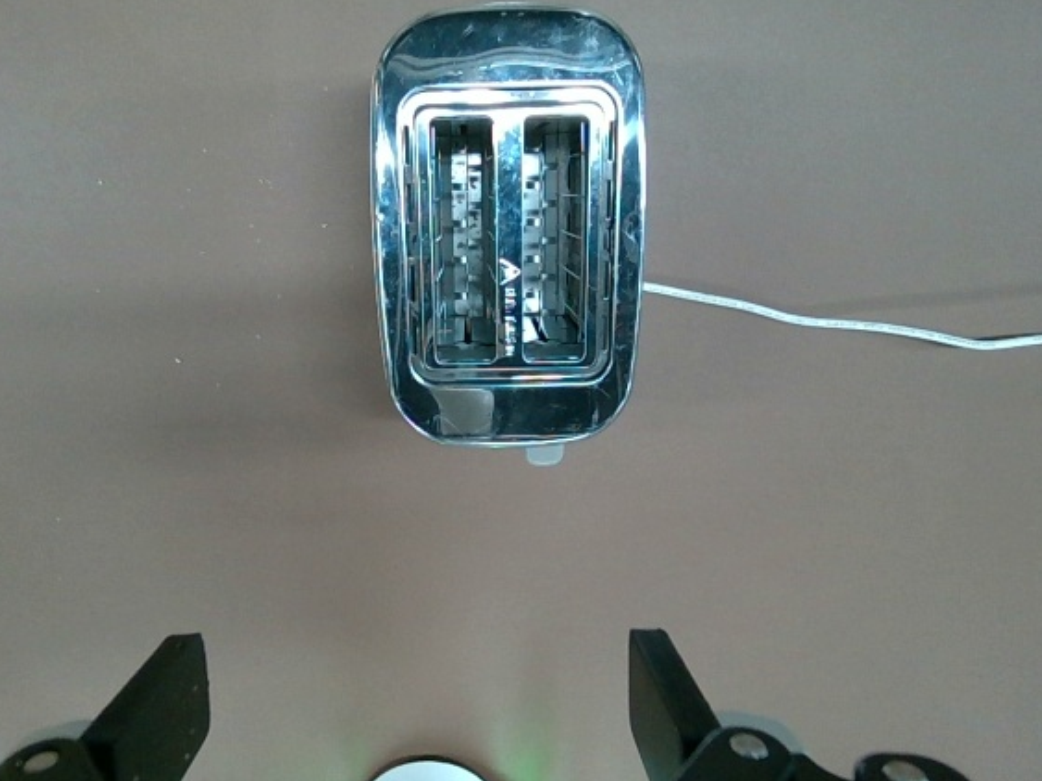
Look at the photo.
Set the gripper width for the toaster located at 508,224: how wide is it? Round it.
15 centimeters

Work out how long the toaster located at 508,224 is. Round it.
24 centimeters

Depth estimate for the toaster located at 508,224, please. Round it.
40 centimeters

